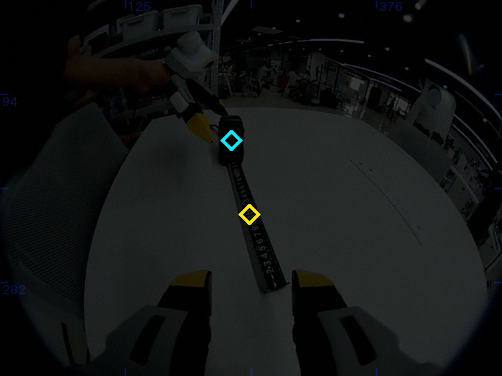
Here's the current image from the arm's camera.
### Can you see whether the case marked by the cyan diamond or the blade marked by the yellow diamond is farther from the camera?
case

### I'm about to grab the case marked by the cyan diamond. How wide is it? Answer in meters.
0.046

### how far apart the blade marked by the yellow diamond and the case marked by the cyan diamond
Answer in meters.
0.144

